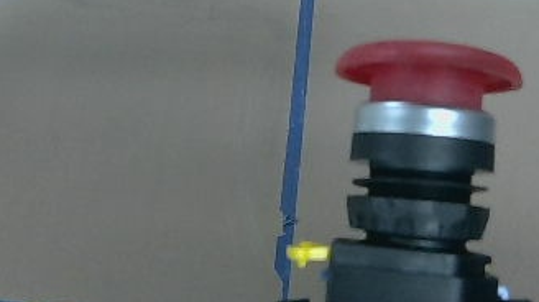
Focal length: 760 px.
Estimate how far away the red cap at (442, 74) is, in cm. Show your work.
Actual span ≈ 3.6 cm
Edges: (337, 65), (522, 81)
Span in pixels = √((522 - 337)² + (81 - 65)²) = 186 px
Distance from the camera = focal length · actual span / span in pixels = 760 · 3.6 / 186 = 14.7 cm
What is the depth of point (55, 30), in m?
0.552
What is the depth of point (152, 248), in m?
0.480
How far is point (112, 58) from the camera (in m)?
0.540
